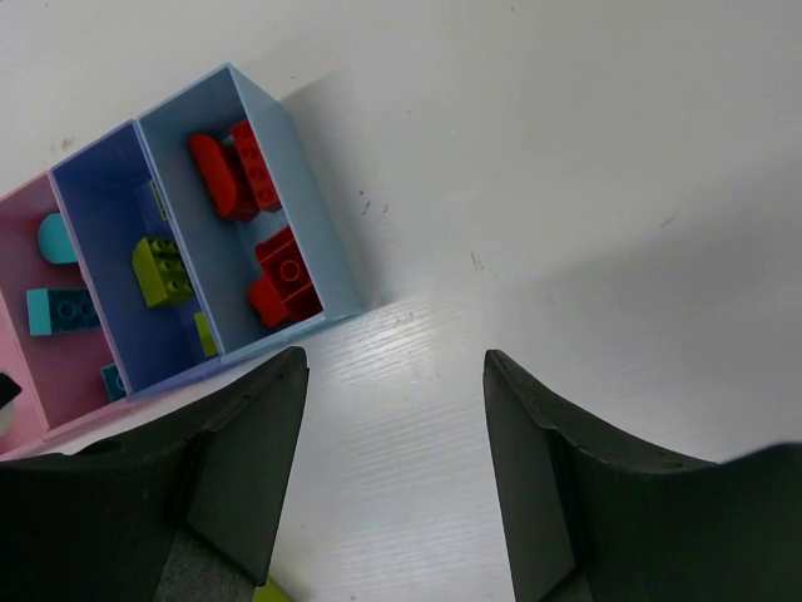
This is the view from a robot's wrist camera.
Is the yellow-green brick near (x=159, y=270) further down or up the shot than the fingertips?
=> In the shot, the yellow-green brick near (x=159, y=270) appears further up.
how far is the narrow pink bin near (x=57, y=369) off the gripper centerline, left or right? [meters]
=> That's 0.252 m to the left.
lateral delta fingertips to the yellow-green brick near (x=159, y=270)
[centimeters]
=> Around 17.7 cm to the left.
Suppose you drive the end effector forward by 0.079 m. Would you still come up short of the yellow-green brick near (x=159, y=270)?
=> Yep
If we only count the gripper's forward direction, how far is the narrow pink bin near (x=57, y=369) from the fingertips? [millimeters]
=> The narrow pink bin near (x=57, y=369): 104 mm.
